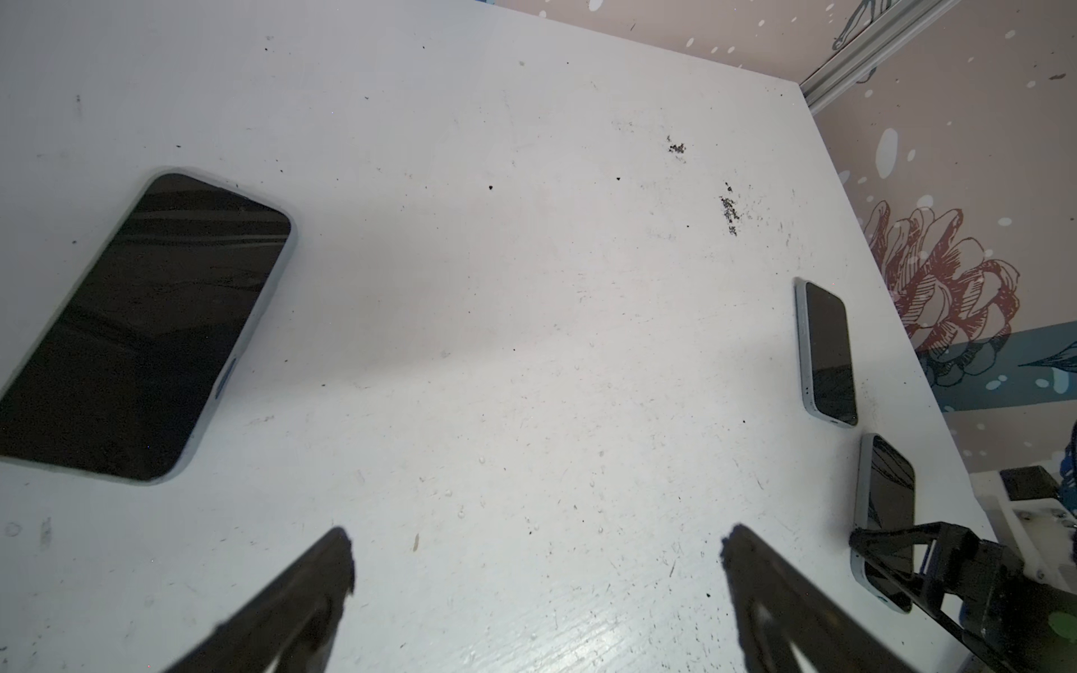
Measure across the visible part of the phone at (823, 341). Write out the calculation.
Real span: about 15.0 cm
Endpoints: (819, 286), (831, 421)
Span in pixels = sqrt((831 - 819)^2 + (421 - 286)^2) = 136 px
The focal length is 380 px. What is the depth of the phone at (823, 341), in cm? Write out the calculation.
Depth = focal length * real span / span in pixels = 380 * 15.0 / 136 = 41.9 cm
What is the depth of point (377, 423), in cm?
23.0
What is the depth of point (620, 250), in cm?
35.0
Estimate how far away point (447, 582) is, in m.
0.22
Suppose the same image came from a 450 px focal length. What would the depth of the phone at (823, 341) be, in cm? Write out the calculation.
Depth = focal length * real span / span in pixels = 450 * 15.0 / 136 = 49.6 cm
